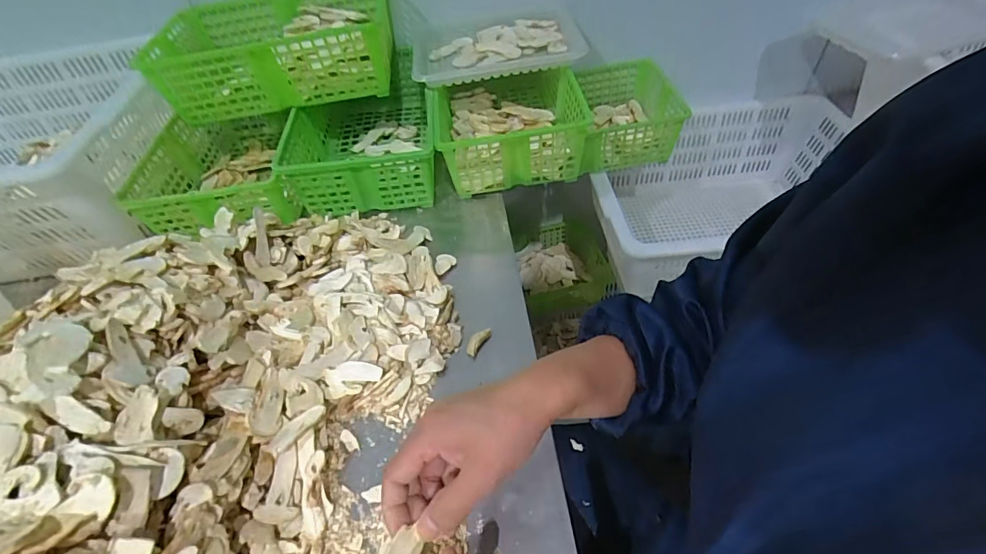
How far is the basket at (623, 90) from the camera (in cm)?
84.8
